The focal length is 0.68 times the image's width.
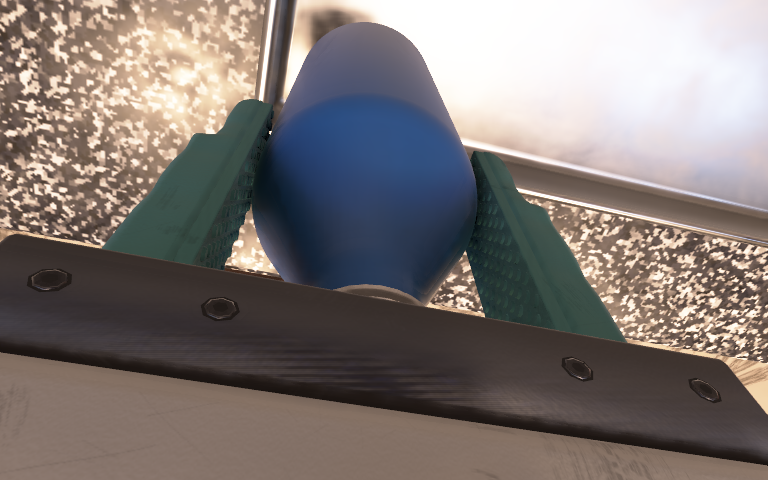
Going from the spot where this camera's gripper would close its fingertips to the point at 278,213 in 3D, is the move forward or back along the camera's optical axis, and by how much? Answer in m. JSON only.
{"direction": "back", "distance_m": 0.048}

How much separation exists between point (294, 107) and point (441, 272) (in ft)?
0.226

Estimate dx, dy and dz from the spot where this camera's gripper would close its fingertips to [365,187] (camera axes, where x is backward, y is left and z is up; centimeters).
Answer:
(5.8, -0.1, -1.6)

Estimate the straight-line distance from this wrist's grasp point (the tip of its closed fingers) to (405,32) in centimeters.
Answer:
18.8

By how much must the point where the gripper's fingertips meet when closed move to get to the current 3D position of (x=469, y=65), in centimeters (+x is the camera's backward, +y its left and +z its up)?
(-16.6, -6.2, 8.8)

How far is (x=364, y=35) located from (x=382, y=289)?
161 millimetres

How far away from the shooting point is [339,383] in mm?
62

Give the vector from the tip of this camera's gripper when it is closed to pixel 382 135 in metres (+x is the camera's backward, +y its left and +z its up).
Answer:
(0.048, -0.005, -0.001)

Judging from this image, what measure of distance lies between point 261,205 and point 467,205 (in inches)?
2.27

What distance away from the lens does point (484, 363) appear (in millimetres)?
71

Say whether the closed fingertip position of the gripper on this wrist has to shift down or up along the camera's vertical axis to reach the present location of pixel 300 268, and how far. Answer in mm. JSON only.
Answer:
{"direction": "down", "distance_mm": 35}

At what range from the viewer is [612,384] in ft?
0.244

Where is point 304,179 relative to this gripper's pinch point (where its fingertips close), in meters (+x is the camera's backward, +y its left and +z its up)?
(0.052, 0.015, -0.013)

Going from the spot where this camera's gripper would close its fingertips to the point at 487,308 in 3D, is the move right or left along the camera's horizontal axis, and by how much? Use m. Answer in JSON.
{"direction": "right", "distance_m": 0.033}

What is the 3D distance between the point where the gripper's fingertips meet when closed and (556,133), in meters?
0.237

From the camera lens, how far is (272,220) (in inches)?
5.46

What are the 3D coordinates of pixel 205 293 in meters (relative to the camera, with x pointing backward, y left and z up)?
(-0.070, 0.024, -0.007)

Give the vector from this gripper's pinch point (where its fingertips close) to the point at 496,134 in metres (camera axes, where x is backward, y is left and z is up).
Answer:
(-0.192, -0.086, 0.047)

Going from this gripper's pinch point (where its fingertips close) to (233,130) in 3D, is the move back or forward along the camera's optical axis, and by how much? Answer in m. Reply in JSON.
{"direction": "back", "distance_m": 0.039}

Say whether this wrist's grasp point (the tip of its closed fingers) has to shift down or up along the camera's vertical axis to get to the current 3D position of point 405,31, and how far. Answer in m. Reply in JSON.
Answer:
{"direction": "up", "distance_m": 0.106}
